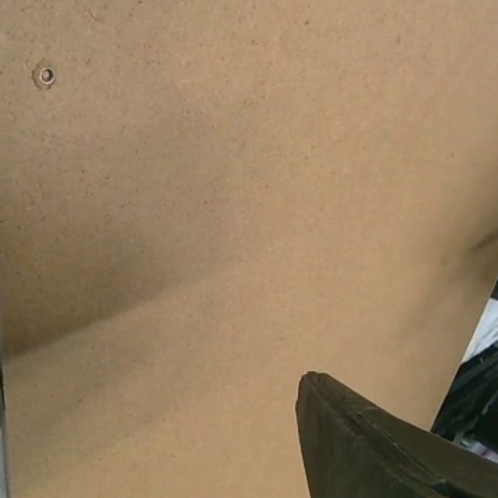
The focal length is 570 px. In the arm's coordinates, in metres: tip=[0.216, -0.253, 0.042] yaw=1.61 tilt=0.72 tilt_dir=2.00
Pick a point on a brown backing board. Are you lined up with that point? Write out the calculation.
Brown backing board: at (271, 173)
Spot straight below the gripper: (101, 342)
Offset right in the image ≈ 0.063 m
Offset up in the image ≈ 0.037 m
Image right, in the arm's axes = (cos(yaw), sin(yaw)) = (cos(1.61), sin(1.61)) = (-0.039, 0.999)
Image up, in the arm's axes = (-sin(yaw), cos(yaw)) = (-0.999, -0.039)
Move = offset right × image right + offset up × image up = 0.063 × (-0.039, 0.999) + 0.037 × (-0.999, -0.039) = (-0.039, 0.061) m
New position = tip + move = (0.216, -0.253) + (-0.039, 0.061) = (0.177, -0.192) m
Distance to move = √((-0.039)² + 0.061²) = 0.072 m
Lined up (within 0.02 m)? 0.072 ≥ 0.02, so no
